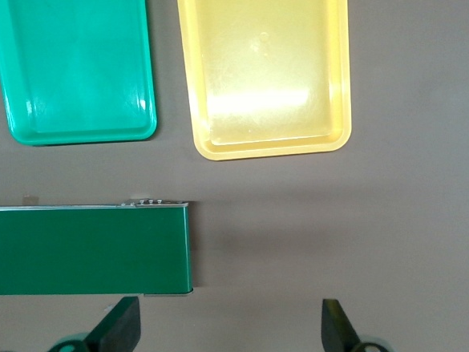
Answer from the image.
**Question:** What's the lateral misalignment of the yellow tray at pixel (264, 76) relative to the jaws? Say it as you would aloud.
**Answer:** three centimetres right

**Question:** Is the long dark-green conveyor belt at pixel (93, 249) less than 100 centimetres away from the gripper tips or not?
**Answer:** yes

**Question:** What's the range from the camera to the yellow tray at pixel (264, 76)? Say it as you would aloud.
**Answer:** fifty-three centimetres

